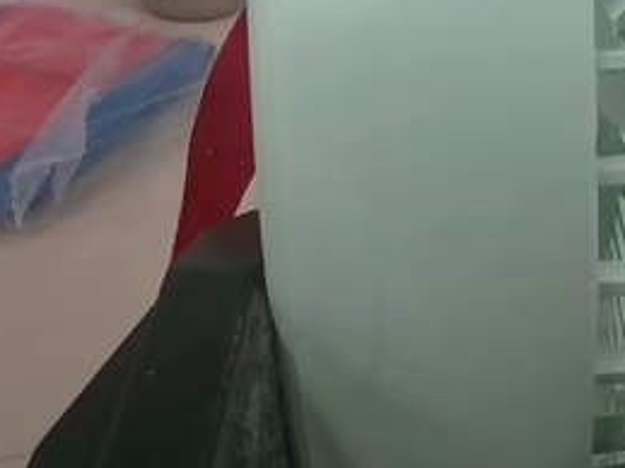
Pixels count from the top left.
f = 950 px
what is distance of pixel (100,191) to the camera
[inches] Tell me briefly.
16.6 inches from the camera.
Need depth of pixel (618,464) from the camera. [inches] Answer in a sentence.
The camera is 3.4 inches from pixel (618,464).
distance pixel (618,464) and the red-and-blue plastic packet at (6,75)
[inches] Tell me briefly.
~15.6 inches
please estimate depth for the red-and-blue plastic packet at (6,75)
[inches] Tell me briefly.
About 17.1 inches.
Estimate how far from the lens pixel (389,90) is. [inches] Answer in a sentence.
Pixel (389,90) sits about 2.6 inches away.
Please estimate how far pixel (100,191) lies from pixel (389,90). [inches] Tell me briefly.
About 14.5 inches, straight-line.
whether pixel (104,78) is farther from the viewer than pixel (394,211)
yes
